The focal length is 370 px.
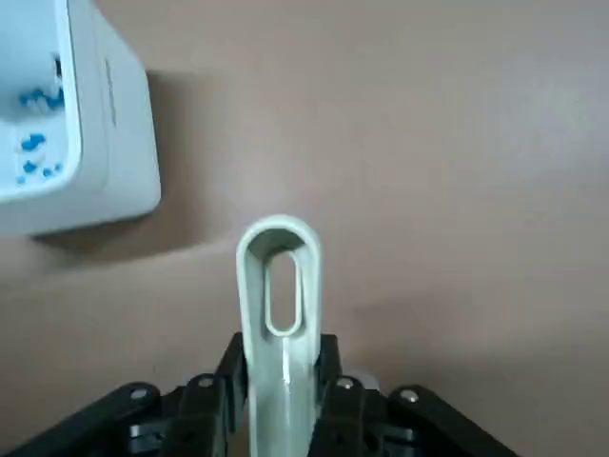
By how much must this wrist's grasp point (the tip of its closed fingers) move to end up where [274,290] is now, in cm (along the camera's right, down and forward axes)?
(-1.8, -0.3, 15.4)

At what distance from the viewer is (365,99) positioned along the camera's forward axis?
0.322 m

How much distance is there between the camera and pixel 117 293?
31.9 centimetres

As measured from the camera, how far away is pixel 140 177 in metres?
0.277

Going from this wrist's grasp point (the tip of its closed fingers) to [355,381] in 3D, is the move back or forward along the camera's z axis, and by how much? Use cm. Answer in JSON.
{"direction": "back", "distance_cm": 4.8}

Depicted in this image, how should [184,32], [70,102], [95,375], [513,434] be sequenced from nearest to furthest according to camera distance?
1. [70,102]
2. [513,434]
3. [95,375]
4. [184,32]

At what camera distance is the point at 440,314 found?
301 mm

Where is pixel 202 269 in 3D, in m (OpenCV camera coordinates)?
(-0.089, 0.031, 0.316)

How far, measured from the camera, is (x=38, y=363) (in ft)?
1.039

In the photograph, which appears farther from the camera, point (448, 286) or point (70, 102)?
point (448, 286)

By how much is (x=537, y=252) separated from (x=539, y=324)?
58mm

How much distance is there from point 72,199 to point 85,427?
0.178 metres

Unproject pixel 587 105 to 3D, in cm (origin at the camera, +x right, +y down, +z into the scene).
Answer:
(23.8, -10.9, 31.0)

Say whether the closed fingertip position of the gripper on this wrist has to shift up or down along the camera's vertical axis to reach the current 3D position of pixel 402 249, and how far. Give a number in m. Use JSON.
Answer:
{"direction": "up", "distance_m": 0.037}

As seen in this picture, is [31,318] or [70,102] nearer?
[70,102]

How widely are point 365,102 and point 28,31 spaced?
262 mm

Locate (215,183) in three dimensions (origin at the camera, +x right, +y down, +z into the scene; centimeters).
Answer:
(-7.9, -4.4, 32.3)

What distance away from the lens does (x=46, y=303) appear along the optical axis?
321 mm

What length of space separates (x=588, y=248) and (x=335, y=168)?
218mm

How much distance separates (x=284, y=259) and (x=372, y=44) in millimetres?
205

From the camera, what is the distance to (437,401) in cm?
10.0

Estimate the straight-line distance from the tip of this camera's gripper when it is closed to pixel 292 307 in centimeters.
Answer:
15.3

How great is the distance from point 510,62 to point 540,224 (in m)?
0.142

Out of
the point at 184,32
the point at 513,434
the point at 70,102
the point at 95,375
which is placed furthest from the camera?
the point at 184,32

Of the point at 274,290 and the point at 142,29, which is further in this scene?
the point at 142,29

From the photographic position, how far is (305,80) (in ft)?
1.071

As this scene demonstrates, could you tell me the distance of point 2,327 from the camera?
321 mm
